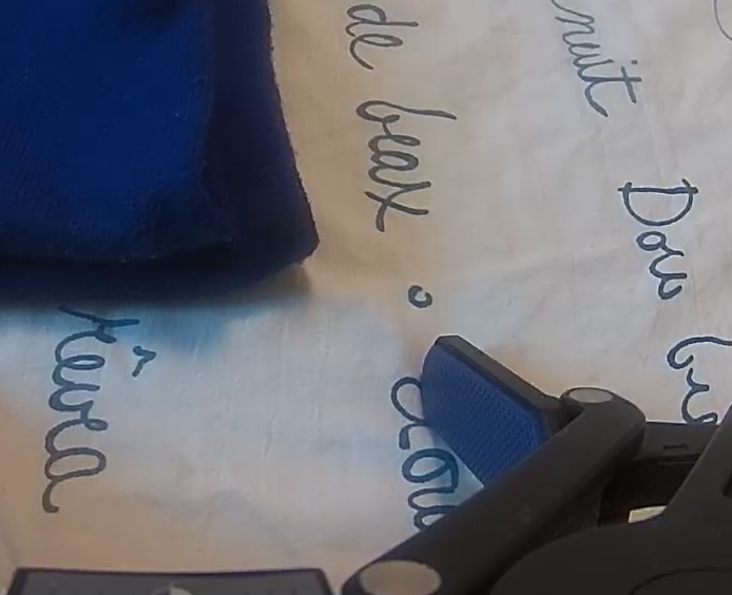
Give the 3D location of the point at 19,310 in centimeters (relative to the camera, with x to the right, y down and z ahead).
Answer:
(-6.7, 0.4, 14.4)

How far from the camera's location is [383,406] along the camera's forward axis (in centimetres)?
15.1

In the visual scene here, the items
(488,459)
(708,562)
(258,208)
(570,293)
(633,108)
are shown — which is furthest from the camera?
(633,108)

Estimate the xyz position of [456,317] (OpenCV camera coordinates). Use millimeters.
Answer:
(19, 4, 163)

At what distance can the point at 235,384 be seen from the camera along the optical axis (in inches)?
5.79

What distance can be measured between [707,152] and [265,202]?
0.13 metres

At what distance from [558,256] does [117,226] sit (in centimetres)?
9.7

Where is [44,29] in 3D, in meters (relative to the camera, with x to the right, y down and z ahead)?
(-0.065, -0.054, 0.144)

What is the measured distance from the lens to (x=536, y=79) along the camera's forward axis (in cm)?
20.1

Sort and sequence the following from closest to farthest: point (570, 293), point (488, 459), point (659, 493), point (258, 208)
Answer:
point (659, 493)
point (488, 459)
point (258, 208)
point (570, 293)

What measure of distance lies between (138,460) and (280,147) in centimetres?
6.3

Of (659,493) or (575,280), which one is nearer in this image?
(659,493)

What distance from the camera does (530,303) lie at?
0.17 meters

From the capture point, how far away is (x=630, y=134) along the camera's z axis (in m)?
0.20

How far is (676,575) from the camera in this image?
0.204ft

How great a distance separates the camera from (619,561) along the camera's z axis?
2.51 inches

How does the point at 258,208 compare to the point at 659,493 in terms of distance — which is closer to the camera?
the point at 659,493

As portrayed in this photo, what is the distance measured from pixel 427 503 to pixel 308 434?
0.086 feet

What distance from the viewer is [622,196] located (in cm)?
18.7

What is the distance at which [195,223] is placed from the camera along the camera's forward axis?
0.440 ft

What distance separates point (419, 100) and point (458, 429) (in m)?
0.09

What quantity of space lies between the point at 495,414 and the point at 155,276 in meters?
0.07
